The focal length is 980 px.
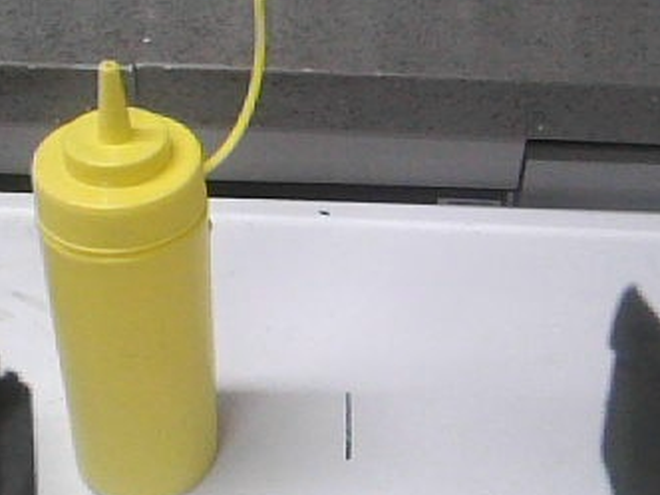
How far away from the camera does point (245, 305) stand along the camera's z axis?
526mm

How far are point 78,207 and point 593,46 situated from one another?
349 mm

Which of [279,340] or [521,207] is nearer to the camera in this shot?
[279,340]

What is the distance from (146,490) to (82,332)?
92 millimetres

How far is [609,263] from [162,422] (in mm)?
284

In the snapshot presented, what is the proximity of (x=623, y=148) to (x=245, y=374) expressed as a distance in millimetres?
257

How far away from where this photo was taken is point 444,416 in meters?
0.477

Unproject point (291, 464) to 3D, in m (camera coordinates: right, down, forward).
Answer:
(-0.018, 0.096, 0.452)

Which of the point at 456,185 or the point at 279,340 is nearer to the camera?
the point at 279,340

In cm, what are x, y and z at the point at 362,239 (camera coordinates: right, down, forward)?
(1.9, -0.5, 57.0)

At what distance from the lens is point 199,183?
0.350 m

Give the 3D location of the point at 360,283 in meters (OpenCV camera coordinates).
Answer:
(0.017, 0.019, 0.542)

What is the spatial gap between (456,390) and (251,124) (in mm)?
185

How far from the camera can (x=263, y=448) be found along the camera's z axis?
458mm

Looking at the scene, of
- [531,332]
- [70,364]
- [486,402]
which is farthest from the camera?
[531,332]

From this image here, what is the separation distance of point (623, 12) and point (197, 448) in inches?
14.52

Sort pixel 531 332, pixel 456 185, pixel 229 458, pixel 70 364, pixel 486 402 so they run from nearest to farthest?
1. pixel 70 364
2. pixel 229 458
3. pixel 486 402
4. pixel 531 332
5. pixel 456 185

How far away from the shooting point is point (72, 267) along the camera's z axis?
0.342m

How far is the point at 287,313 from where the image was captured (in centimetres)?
52.3

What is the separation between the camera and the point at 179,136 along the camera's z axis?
1.171 feet

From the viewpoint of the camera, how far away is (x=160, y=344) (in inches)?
14.58

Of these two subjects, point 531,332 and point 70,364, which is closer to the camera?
point 70,364

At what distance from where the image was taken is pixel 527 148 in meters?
0.574
